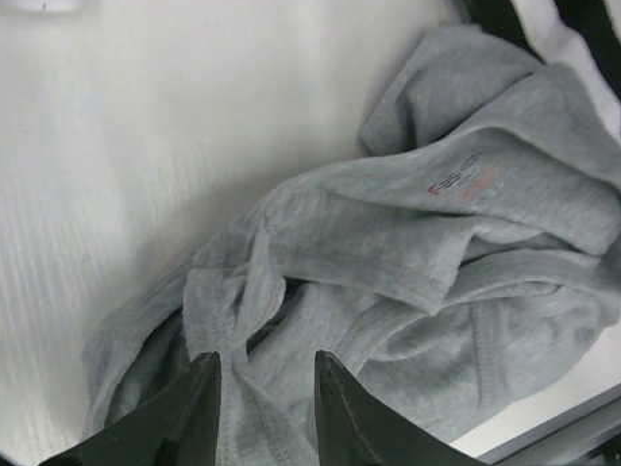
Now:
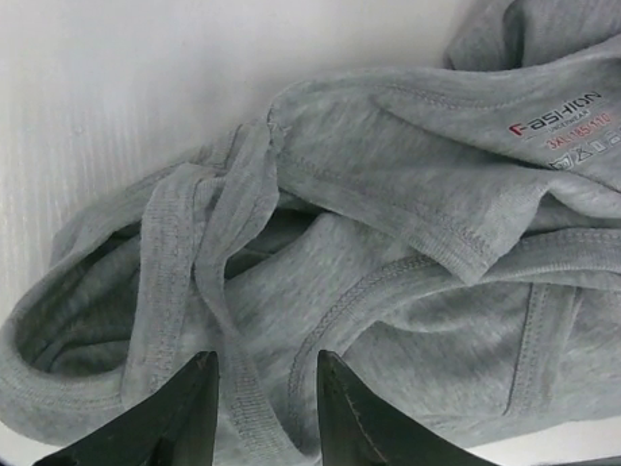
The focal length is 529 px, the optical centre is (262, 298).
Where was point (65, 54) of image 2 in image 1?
[63, 196]
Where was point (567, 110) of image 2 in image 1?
[463, 168]
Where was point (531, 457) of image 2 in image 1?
[492, 437]
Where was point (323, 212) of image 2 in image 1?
[304, 283]
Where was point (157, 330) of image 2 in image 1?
hidden
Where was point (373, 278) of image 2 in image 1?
[357, 326]
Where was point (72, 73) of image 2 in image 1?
[71, 211]
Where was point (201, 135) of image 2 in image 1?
[186, 239]
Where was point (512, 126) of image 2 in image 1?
[429, 188]
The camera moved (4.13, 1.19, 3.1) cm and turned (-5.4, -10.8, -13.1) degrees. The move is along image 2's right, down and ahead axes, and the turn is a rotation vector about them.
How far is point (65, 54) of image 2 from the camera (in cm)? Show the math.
Same point in image 1: (63, 196)
Lens distortion: small
Corrected for the turn = (63, 196) rotated by (5.4, 10.8, 13.1) degrees = (199, 119)
Shift in x = 199 − 65 = 134 px
Pixels from centre = 199 − 262 = -63 px
Depth = (focal length × move right − pixels from centre × move ahead) ÷ shift = (529 × 4.13 − (-63) × 3.1) ÷ 134 = (2184.77 − (-195.3)) ÷ 134 = 2380.07 ÷ 134 = 17.8 cm
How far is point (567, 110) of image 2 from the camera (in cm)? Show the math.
Same point in image 1: (463, 168)
Lens distortion: small
Corrected for the turn = (463, 168) rotated by (5.4, 10.8, 13.1) degrees = (629, 166)
Shift in x = 629 − 567 = 62 px
Pixels from centre = 629 − 262 = 367 px
Depth = (focal length × move right − pixels from centre × move ahead) ÷ shift = (529 × 4.13 − 367 × 3.1) ÷ 62 = (2184.77 − 1137.7) ÷ 62 = 1047.07 ÷ 62 = 16.9 cm
